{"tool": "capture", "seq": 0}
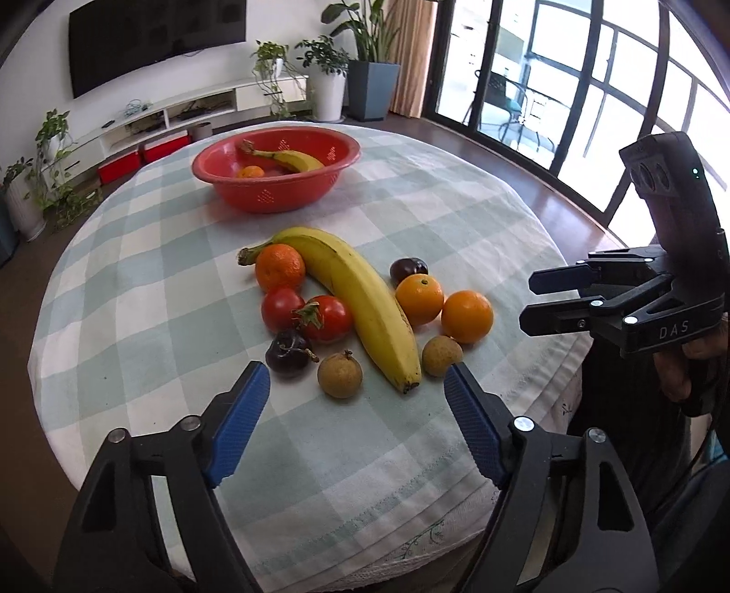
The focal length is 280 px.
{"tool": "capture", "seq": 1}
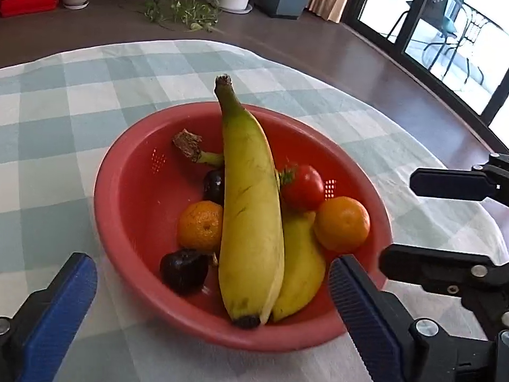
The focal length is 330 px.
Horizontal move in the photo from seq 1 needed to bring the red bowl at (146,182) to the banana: right.
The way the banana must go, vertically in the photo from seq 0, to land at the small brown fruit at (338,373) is down.
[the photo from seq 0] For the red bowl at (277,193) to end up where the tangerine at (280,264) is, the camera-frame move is 0.018m to the right, 0.073m down and 0.046m back.
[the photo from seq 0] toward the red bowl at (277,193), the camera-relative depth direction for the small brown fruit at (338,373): farther
